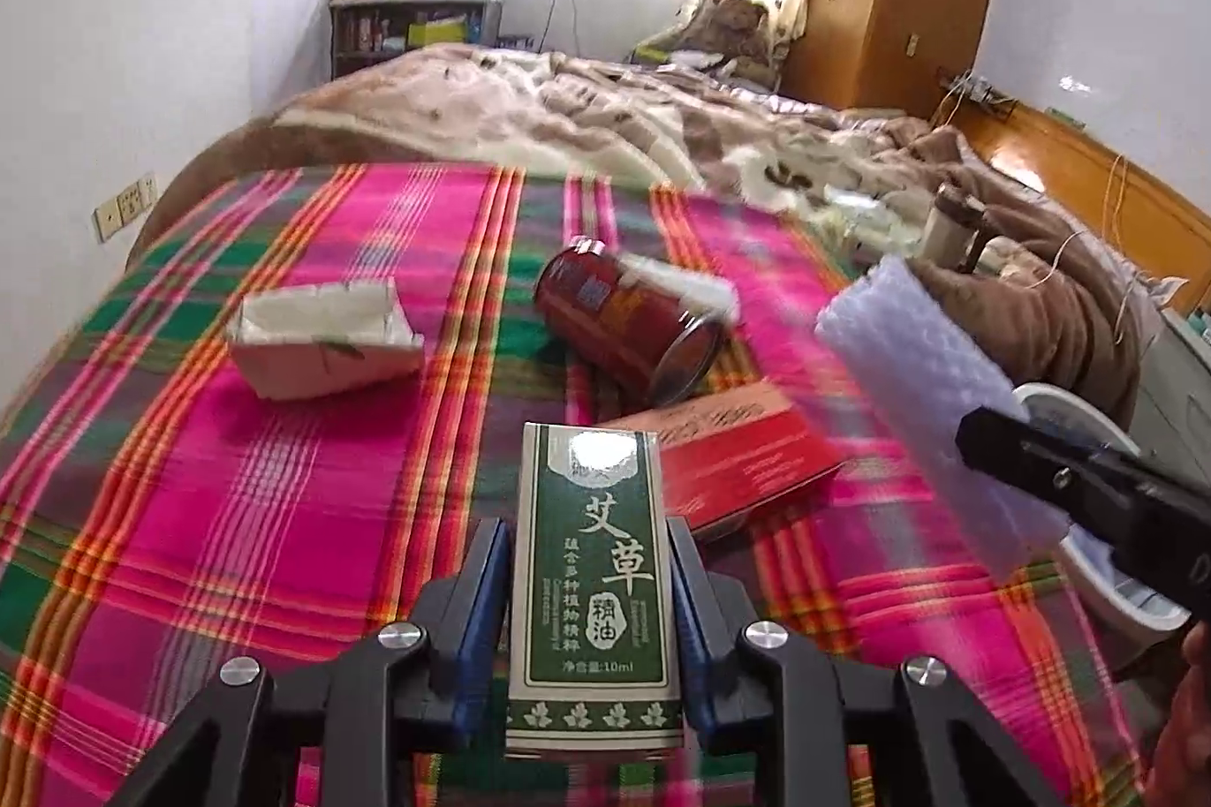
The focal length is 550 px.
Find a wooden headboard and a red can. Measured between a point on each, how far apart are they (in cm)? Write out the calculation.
Wooden headboard: pixel (1021, 149), depth ≈ 125.5 cm
Red can: pixel (624, 325), depth ≈ 23.6 cm
Gap in the image plane ≈ 165.6 cm
Depth gap = 125.5 − 23.6 = 101.9 cm
Total distance = √(gap in the image plane² + depth gap²) = √(165.6² + 101.9²) = 194.4 cm
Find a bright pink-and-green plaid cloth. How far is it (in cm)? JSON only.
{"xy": [152, 524], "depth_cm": 16.0}
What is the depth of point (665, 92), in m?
1.13
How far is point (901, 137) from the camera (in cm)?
134.8
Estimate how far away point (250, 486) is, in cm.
18.5
